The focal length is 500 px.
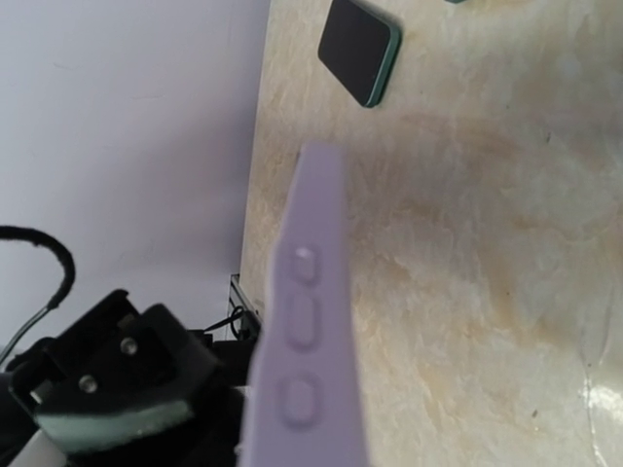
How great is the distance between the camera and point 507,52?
10.41 inches

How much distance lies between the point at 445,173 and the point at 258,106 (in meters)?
0.476

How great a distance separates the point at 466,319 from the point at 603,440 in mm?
112

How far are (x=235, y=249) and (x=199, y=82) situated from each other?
11.34 inches

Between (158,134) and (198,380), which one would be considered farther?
(158,134)

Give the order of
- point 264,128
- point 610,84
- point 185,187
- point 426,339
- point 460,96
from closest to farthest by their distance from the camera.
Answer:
point 610,84 < point 460,96 < point 426,339 < point 264,128 < point 185,187

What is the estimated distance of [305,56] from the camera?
56.1cm

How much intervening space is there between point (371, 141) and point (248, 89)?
41.0cm

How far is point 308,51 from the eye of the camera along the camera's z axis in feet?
1.808

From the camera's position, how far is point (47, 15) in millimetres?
624

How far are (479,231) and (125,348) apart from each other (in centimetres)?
20.8

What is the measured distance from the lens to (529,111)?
0.821 feet

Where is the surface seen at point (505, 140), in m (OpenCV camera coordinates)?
(0.113, -0.053, 0.267)

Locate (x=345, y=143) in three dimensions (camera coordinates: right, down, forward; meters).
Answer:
(0.036, -0.084, 0.459)

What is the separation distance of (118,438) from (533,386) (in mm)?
203

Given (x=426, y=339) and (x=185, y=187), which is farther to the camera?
(x=185, y=187)

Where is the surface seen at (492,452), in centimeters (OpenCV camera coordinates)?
(10.8, 12.7, 26.5)

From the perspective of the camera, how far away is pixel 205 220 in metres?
0.817

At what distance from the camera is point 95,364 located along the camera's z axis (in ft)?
0.568

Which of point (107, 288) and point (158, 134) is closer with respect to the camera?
point (158, 134)

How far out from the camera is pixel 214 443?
18.0 cm

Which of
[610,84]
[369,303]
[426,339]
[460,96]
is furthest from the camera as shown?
[369,303]

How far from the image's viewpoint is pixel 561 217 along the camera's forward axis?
230mm
